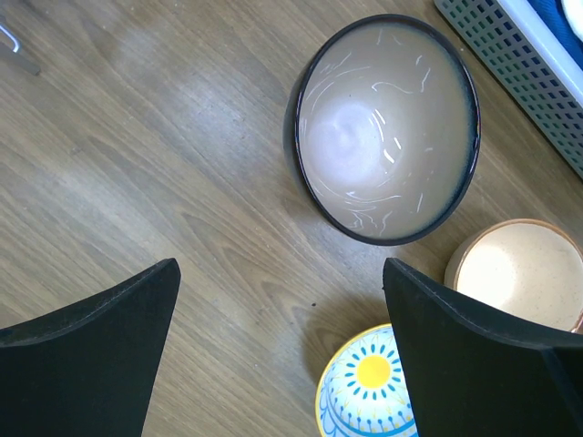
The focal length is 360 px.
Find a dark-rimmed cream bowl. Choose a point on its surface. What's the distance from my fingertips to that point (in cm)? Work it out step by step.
Where the fingertips would meet: at (279, 267), depth: about 14.9 cm
Dark-rimmed cream bowl: at (383, 127), depth: about 23.0 cm
Ahead = object depth - fingertip depth = 23.0 - 14.9 = 8.1 cm
Right of the fingertips: about 6.4 cm
Down from the fingertips: about -8.0 cm
Total distance = sqrt(ahead^2 + right^2 + down^2) = sqrt(8.1^2 + 6.4^2 + (-8.0)^2) = 13.1 cm
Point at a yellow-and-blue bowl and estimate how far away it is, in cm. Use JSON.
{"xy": [373, 387], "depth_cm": 32.1}
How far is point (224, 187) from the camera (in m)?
0.31
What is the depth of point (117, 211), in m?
0.30
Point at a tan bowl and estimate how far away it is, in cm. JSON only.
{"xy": [518, 272], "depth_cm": 32.0}
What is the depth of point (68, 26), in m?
0.29
